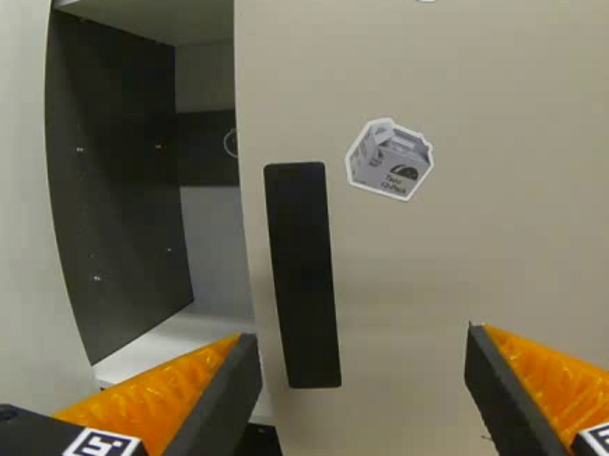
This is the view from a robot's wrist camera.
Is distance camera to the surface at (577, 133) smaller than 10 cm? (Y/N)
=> N
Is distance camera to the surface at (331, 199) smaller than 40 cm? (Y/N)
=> Y
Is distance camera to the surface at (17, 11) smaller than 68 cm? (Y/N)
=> Y
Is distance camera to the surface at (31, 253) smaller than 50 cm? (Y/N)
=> Y
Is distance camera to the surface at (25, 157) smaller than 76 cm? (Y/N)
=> Y
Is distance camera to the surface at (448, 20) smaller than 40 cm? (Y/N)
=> Y
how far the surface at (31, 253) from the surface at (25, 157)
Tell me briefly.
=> 10 cm or so.
